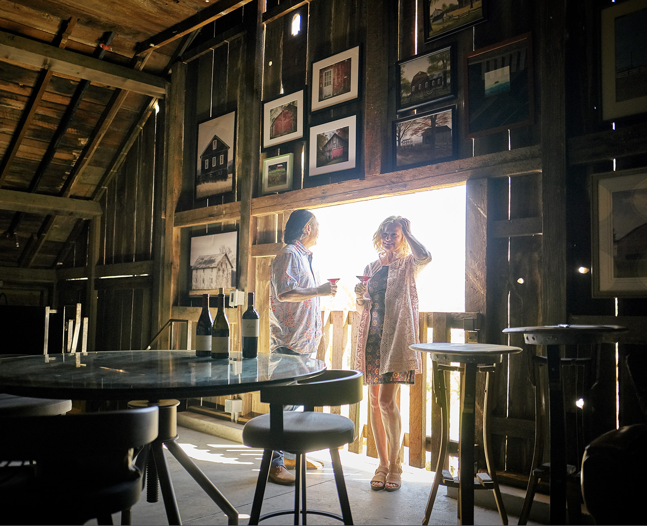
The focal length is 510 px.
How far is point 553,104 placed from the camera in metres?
2.98

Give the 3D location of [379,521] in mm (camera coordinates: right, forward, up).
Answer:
(298, 2727, -1375)

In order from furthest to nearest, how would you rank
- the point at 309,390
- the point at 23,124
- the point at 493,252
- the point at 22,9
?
the point at 23,124 > the point at 22,9 > the point at 493,252 > the point at 309,390

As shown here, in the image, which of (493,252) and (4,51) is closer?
(493,252)

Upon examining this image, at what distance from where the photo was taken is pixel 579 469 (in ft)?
8.57

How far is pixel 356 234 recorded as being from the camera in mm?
5203

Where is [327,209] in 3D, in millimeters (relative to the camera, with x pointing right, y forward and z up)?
(36, 4828, 501)

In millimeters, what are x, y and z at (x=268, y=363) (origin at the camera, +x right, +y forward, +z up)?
(-249, 2334, -456)

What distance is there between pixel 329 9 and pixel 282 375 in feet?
12.2

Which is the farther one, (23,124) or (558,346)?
(23,124)

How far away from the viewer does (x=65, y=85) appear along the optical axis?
234 inches

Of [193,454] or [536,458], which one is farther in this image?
[193,454]

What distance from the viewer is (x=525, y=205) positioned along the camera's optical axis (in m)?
3.17

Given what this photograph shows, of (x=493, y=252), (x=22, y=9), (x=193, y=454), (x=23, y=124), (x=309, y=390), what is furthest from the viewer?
(x=23, y=124)

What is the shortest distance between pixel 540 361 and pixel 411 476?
4.98ft

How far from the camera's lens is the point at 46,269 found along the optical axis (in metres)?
8.38

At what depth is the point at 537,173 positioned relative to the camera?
3115 millimetres

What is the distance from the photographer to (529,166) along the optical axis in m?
3.09

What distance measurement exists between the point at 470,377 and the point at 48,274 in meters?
7.91

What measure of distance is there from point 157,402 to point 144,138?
5244 mm

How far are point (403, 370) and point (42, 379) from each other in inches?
82.9

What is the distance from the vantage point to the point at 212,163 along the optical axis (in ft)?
18.5

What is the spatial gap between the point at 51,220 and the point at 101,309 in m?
1.51
